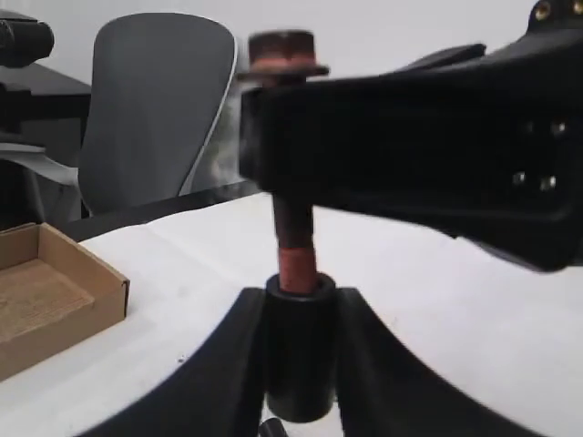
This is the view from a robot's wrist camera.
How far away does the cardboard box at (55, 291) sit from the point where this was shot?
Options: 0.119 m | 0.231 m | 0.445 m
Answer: 0.445 m
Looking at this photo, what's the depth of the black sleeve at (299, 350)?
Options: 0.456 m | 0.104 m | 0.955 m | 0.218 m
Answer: 0.104 m
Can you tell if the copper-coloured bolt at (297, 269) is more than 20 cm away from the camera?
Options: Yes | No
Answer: No
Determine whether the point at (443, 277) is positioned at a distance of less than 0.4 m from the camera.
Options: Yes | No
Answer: No
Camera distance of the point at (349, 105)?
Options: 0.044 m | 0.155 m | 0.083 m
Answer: 0.083 m
